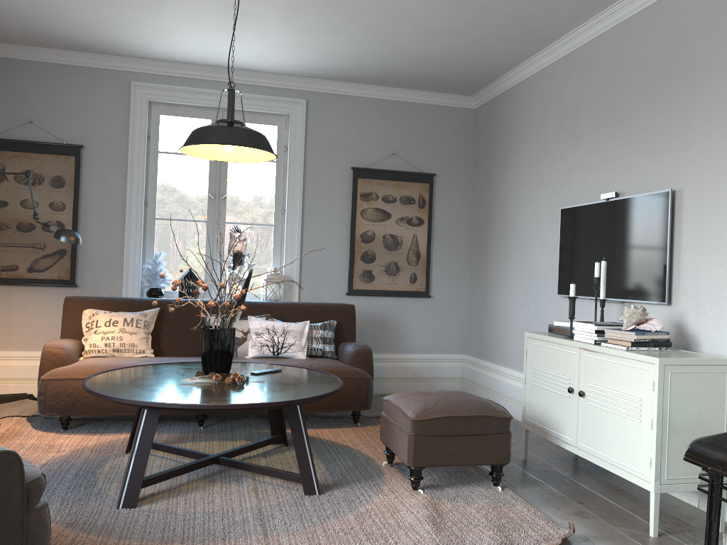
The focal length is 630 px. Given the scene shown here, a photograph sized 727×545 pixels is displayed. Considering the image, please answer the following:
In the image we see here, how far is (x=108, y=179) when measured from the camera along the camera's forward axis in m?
5.11

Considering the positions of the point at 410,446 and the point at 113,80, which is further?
the point at 113,80

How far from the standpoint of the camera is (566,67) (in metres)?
4.39

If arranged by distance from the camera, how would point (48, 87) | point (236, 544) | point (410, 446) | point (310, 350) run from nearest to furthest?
1. point (236, 544)
2. point (410, 446)
3. point (310, 350)
4. point (48, 87)

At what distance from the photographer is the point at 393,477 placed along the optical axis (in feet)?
10.7

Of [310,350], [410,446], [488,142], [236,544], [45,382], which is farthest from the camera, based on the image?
[488,142]

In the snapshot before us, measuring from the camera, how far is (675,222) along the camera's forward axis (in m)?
3.31

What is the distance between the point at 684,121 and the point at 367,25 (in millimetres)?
2098

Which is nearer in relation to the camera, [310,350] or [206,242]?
[310,350]

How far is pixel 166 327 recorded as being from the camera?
181 inches

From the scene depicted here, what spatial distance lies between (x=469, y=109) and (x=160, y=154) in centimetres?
281

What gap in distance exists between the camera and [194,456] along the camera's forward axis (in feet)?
10.9

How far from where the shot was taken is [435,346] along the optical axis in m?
5.79

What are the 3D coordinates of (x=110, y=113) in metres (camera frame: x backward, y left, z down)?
(-5.11, 2.06, -1.26)

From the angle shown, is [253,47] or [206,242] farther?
[206,242]

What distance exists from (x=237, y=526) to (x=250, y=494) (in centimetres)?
34

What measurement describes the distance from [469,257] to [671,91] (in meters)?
2.72

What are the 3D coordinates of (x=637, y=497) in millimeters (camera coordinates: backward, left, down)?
(-3152, -1370, 1145)

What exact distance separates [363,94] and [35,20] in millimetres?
2602

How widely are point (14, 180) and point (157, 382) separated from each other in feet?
9.08

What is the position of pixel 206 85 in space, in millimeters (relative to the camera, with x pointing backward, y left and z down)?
(-5298, 1317, -1540)

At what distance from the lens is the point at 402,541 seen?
2478 millimetres

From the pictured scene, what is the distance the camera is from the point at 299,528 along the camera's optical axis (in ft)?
8.47
